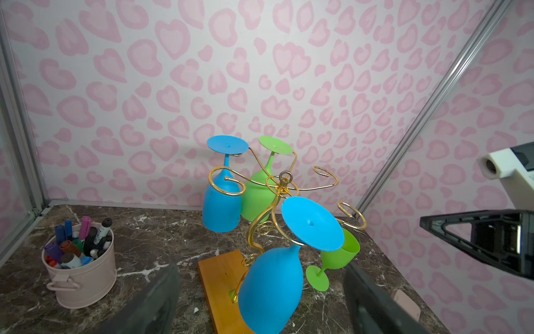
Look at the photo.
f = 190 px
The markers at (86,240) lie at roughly 35.3 cm from the camera.
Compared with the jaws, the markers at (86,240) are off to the left.
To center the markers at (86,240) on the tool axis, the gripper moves 32.9 cm left and 18.7 cm down.
